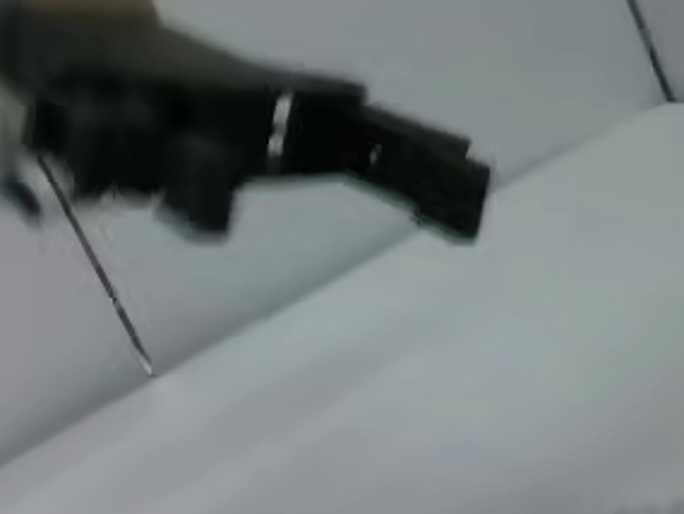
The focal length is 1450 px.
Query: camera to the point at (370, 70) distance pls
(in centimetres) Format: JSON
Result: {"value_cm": 97.3}
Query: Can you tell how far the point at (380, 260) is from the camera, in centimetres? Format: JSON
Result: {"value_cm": 99.1}
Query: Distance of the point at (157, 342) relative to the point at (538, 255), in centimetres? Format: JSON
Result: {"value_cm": 27.1}
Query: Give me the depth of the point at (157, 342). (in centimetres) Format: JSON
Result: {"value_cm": 97.4}
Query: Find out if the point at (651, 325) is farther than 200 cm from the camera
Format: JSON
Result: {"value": false}
